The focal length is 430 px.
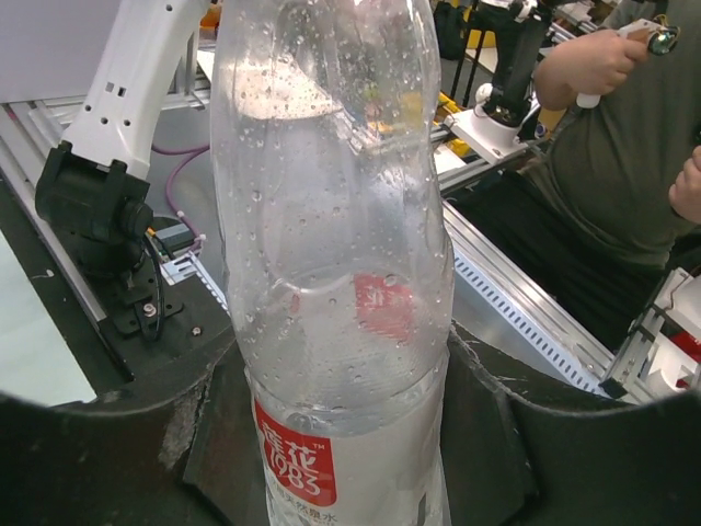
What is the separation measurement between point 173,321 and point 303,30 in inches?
17.53

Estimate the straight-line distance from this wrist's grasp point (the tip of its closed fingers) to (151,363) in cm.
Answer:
35.9

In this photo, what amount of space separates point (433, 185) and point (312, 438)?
0.208 feet

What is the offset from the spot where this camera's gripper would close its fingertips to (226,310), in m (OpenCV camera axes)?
(-0.148, 0.034, 0.350)

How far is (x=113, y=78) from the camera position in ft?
1.226

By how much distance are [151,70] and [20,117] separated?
34.2 cm

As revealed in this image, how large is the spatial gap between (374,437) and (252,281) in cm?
4.5

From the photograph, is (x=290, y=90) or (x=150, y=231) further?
(x=150, y=231)

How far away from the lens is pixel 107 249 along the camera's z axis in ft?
1.442

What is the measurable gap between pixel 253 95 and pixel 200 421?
0.204 feet

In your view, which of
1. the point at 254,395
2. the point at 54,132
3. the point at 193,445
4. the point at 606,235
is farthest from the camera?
the point at 606,235

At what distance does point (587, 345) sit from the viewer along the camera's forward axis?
68.4cm

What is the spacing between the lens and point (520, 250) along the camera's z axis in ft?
3.044

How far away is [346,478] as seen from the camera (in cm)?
10.0

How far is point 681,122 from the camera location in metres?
0.773

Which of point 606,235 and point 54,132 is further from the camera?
point 606,235

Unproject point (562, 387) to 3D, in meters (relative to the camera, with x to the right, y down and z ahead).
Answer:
(0.040, 0.023, 0.082)

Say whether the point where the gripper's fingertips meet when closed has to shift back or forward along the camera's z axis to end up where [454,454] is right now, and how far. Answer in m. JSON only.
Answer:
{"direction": "back", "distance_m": 0.039}

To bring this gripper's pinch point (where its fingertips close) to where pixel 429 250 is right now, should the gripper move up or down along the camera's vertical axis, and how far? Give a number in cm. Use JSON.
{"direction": "up", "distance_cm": 2.1}

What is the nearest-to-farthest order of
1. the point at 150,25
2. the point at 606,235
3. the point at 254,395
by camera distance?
the point at 254,395 < the point at 150,25 < the point at 606,235

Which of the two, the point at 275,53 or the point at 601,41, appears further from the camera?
the point at 601,41

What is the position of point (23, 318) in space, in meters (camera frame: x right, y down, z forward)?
(-0.333, 0.052, 0.426)

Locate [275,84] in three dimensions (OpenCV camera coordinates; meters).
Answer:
(-0.015, -0.034, 0.081)

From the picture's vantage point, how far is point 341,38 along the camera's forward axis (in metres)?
0.079

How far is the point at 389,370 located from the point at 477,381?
0.062 feet

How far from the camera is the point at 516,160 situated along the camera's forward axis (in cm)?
98.1

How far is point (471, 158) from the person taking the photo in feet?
3.109
